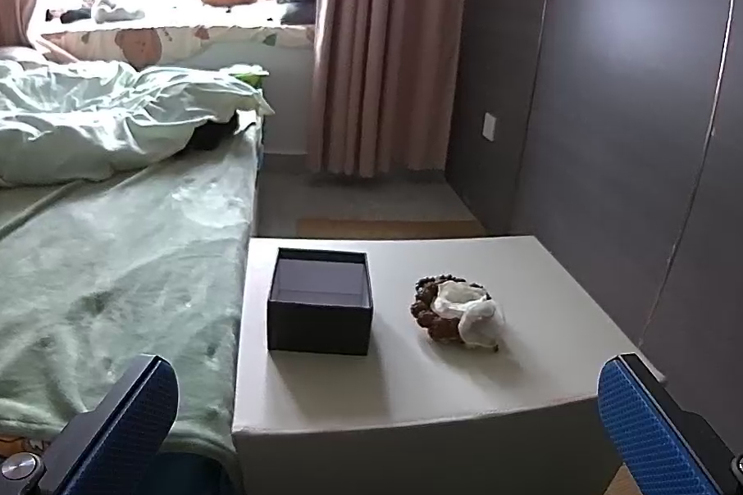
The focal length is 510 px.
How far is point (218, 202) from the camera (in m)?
0.786
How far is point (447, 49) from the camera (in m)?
1.932
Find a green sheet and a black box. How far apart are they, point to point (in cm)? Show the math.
Green sheet: at (4, 315), depth ≈ 43.0 cm
Black box: at (319, 304), depth ≈ 45.4 cm
Gap in the image plane ≈ 35.7 cm
Depth gap = 45.4 - 43.0 = 2.4 cm
Straight-line distance = √(gap in the image plane² + depth gap²) = √(35.7² + 2.4²) = 35.8 cm
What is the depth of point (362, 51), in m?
1.828
